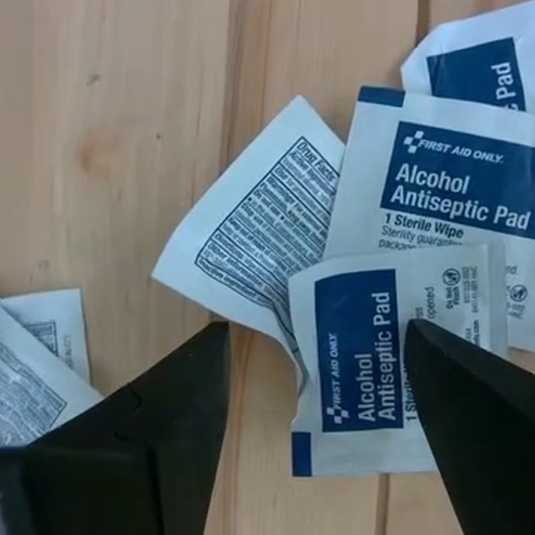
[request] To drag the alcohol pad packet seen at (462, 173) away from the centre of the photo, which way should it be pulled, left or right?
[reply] Right
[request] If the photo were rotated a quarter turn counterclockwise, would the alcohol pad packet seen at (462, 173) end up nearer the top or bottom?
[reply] Top
